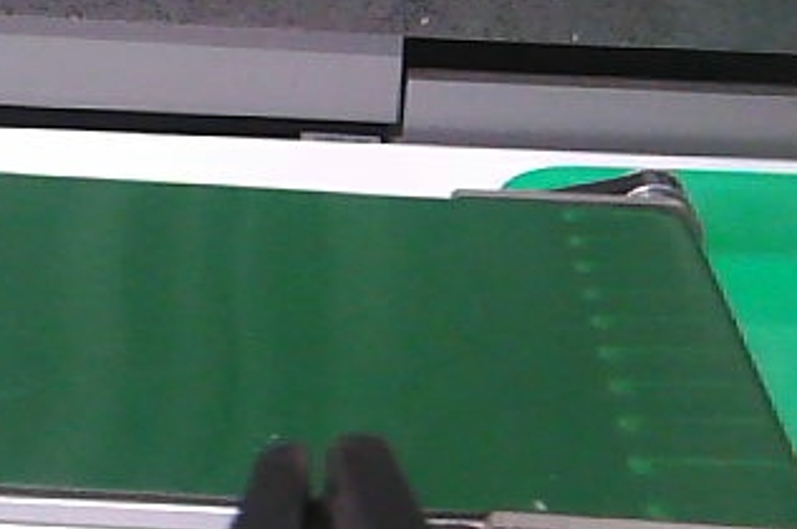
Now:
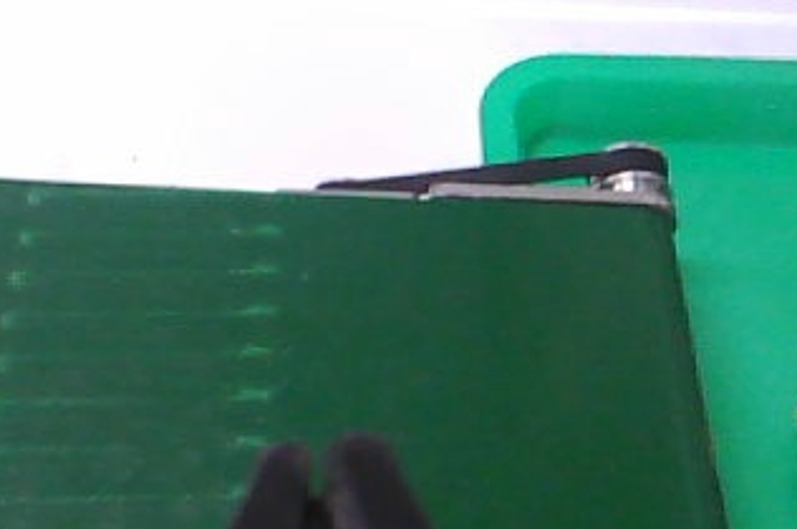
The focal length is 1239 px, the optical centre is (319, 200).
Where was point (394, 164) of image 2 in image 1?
hidden
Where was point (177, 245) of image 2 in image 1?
[204, 226]
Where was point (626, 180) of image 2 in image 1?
[646, 192]
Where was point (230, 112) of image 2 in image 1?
hidden
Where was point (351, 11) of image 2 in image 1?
[370, 162]
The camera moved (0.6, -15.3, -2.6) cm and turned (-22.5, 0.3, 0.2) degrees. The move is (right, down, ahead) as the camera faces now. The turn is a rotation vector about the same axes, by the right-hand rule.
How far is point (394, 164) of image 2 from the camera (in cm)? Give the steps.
In image 1: hidden, so can't triangulate
Depth ≈ 49.7 cm
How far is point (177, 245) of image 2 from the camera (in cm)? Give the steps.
In image 1: (204, 226)
Lens distortion: small
Corrected for the turn = (204, 226) rotated by (22.5, -0.3, -0.2) degrees = (188, -283)
Shift in y = -283 - 245 = -528 px
Pixels from centre = -283 - 200 = -483 px
Depth = (focal length × move down - pixels from centre × move ahead) / shift = (1239 × (-15.3) - (-483) × (-2.6)) / (-528) = (-18956.7 - 1255.8) / (-528) = -20212.5 / (-528) = 38.3 cm
